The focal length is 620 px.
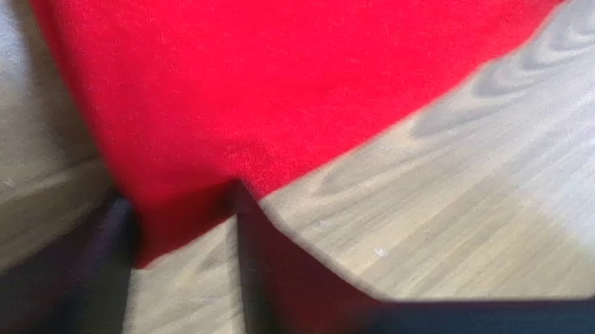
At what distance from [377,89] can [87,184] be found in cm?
9.7

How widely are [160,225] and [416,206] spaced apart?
0.116 metres

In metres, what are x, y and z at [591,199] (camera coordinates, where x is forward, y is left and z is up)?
(0.352, -0.152, -0.016)

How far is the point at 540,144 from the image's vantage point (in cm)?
29.0

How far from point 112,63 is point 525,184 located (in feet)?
0.711

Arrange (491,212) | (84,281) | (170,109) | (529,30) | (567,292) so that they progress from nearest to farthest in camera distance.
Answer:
1. (84,281)
2. (170,109)
3. (529,30)
4. (491,212)
5. (567,292)

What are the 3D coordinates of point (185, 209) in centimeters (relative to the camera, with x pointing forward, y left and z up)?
(15.8, 2.9, -1.1)

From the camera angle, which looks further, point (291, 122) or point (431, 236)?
point (431, 236)

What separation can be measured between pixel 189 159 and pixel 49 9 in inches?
2.04

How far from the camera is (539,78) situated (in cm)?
27.0

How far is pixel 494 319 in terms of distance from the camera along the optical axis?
0.118ft

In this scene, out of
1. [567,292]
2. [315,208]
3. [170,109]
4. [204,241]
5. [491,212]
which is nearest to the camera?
[170,109]

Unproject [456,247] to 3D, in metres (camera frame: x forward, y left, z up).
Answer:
(0.271, -0.064, -0.033)

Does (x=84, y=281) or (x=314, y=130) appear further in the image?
(x=314, y=130)

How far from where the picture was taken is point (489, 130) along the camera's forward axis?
0.845 feet

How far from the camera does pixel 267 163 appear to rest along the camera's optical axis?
174 millimetres

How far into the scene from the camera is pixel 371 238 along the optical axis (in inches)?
8.96

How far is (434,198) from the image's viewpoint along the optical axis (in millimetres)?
247

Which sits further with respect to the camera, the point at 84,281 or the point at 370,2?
the point at 370,2

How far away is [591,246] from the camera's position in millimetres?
374

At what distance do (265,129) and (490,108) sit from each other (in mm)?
118

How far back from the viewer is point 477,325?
0.116 feet

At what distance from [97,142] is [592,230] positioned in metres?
0.310
